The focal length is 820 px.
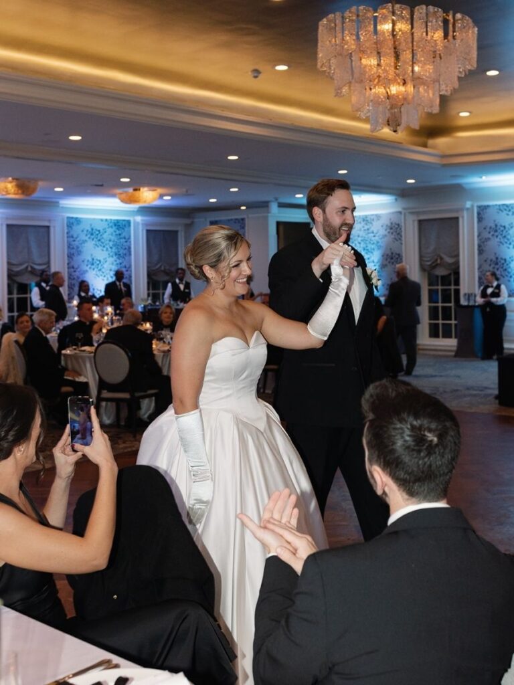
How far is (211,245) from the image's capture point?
2.90m

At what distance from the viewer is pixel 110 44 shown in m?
7.13

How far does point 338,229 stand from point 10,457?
1.71 m

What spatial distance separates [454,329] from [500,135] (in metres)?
4.45

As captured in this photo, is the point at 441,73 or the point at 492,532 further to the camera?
the point at 441,73

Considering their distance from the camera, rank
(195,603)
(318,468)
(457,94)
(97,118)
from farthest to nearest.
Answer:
(457,94), (97,118), (318,468), (195,603)

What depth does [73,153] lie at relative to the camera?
404 inches

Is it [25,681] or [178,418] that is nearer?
[25,681]

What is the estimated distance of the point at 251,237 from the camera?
1759 cm

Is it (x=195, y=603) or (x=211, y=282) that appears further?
(x=211, y=282)

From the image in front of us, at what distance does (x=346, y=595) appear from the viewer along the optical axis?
55.6 inches

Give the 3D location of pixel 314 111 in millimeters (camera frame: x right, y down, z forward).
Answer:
(713, -2847, 10141)

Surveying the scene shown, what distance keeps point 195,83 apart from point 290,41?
160cm

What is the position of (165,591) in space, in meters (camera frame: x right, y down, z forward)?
(-0.25, 0.68, 2.23)

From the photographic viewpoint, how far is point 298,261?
338cm

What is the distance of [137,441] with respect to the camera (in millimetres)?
7500

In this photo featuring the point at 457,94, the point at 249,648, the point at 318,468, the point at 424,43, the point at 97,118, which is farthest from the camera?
the point at 457,94

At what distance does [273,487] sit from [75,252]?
14.7 metres

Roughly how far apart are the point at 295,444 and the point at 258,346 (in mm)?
585

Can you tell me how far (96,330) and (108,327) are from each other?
105 centimetres

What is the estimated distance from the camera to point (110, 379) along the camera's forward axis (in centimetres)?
773

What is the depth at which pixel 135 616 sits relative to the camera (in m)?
2.02

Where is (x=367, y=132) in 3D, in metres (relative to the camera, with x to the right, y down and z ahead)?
(1.46, -2.78, 10.92)
